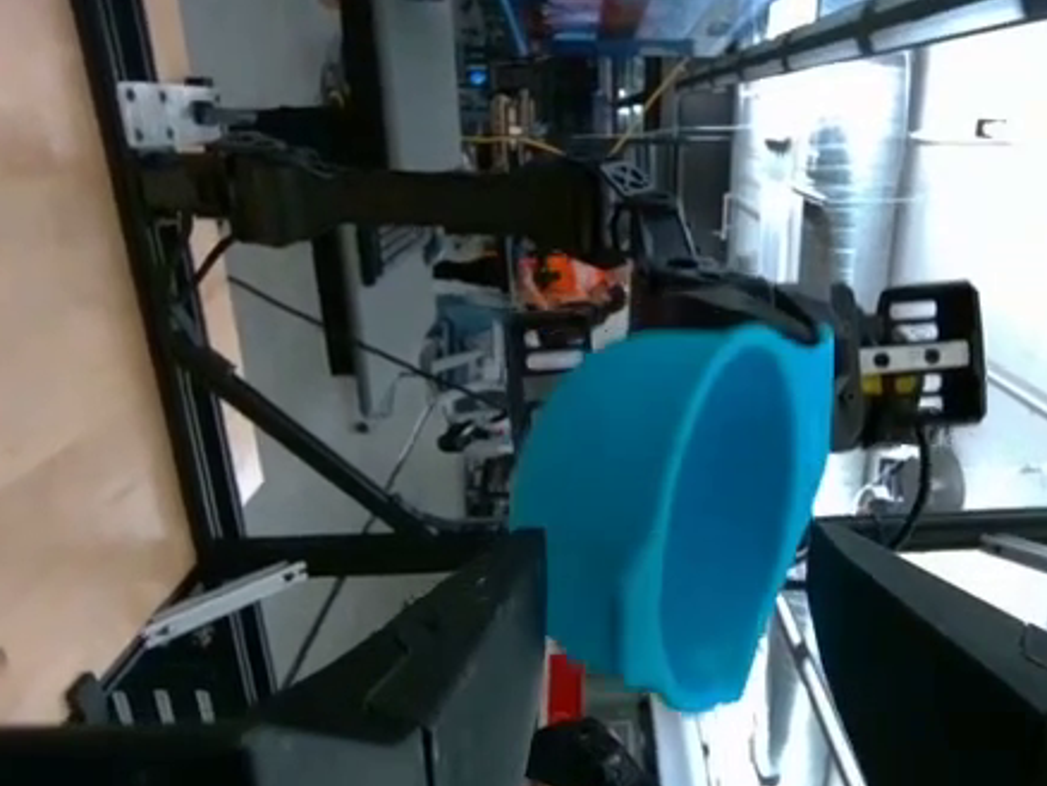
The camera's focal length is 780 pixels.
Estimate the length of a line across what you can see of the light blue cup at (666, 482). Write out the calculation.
True span ≈ 6.3 cm
Endpoints: (593, 670), (727, 329)
Apparent span = √((727 - 593)² + (670 - 329)²) = 366 px
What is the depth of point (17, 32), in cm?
52.8
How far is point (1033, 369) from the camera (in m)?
3.012
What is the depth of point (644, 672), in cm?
12.3
